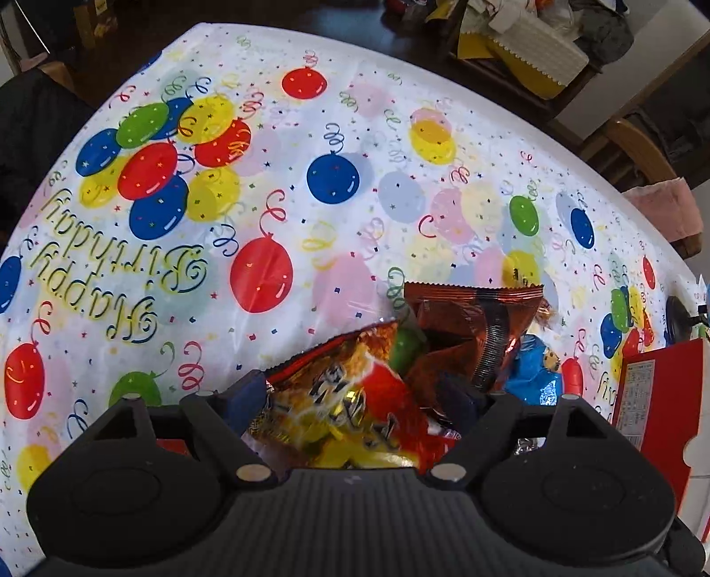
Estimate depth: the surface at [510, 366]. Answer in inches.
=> 6.6 in, roughly.
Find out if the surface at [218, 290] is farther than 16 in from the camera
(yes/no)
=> no
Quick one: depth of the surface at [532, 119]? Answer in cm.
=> Maybe 145.7 cm.
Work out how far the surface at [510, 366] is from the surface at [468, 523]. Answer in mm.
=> My estimate is 139 mm.
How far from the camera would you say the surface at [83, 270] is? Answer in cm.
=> Depth: 16.2 cm.
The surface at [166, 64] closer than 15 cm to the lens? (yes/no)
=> no
